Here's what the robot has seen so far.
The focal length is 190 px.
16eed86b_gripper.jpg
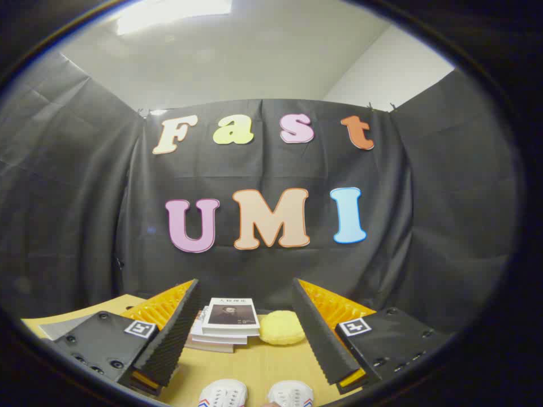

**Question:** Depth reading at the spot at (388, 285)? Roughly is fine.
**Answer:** Somewhere near 77 cm.

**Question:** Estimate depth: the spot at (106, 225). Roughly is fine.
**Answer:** 74 cm.

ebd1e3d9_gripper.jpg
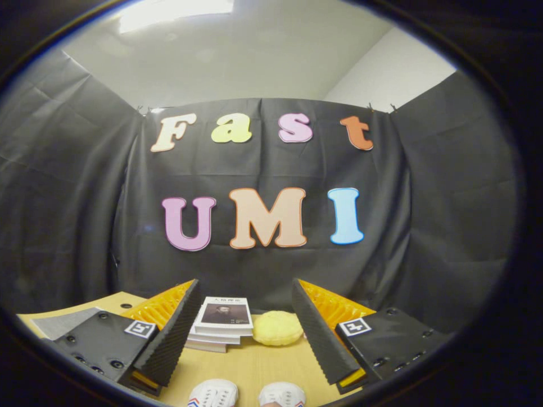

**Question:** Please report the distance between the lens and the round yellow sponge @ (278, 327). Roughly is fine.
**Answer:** The round yellow sponge @ (278, 327) sits about 43 cm away.

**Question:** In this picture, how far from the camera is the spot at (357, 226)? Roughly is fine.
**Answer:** The spot at (357, 226) sits about 87 cm away.

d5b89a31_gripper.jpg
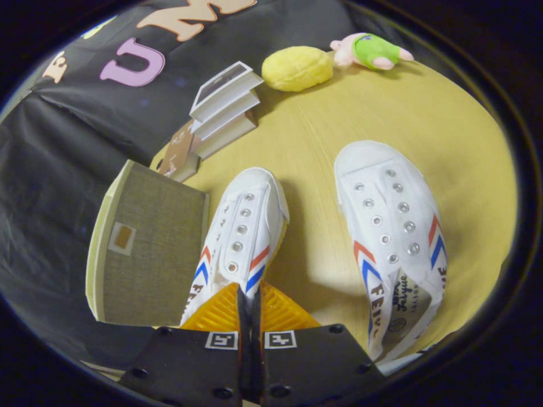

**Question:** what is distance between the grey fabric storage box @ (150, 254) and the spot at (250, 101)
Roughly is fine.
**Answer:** ~36 cm

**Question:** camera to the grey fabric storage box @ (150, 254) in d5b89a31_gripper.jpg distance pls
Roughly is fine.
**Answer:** Around 20 cm.

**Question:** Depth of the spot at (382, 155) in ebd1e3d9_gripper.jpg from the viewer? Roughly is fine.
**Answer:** I'd estimate 95 cm.

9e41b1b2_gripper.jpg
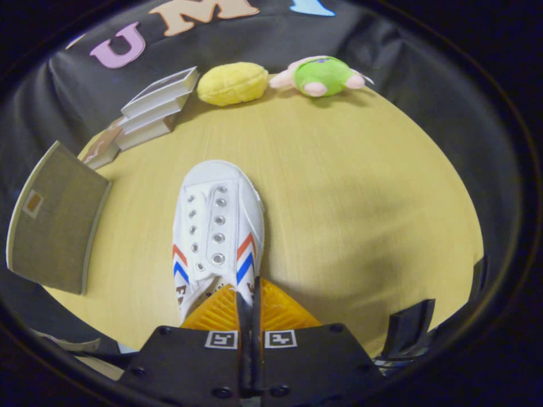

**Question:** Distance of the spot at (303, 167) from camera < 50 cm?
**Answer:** Yes

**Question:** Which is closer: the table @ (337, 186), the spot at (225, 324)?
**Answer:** The spot at (225, 324).

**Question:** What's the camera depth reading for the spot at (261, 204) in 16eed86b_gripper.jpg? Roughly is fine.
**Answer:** 91 cm or so.

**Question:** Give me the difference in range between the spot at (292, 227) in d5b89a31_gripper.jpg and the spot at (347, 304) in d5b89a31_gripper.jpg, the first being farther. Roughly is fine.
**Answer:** 8 cm, approximately.

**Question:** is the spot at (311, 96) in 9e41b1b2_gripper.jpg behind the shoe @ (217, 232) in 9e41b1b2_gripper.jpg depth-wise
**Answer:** Yes

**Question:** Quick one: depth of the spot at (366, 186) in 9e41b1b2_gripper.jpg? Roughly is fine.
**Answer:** About 22 cm.

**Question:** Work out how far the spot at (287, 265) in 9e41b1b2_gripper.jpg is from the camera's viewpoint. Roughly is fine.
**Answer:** About 18 cm from the camera.

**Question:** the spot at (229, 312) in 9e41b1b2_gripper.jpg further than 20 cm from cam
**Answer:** No

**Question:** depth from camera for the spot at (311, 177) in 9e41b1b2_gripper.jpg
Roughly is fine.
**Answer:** Maybe 23 cm.

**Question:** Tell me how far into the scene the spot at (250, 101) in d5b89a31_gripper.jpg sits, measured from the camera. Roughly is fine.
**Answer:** Around 32 cm.

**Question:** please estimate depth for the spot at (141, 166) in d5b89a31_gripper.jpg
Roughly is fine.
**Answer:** Estimated at 23 cm.

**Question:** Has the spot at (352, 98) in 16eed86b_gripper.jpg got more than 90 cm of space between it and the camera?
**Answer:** Yes

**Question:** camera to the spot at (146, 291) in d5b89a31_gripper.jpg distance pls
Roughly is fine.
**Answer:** The spot at (146, 291) in d5b89a31_gripper.jpg sits about 17 cm away.

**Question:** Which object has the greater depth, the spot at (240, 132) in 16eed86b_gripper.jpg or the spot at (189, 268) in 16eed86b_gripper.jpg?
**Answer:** The more distant is the spot at (240, 132) in 16eed86b_gripper.jpg.

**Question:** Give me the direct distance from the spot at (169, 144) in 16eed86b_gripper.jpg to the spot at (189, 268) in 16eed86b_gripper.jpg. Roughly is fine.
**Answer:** The distance is about 89 cm.

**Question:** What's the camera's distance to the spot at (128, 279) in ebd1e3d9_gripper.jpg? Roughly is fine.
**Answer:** I'd estimate 75 cm.

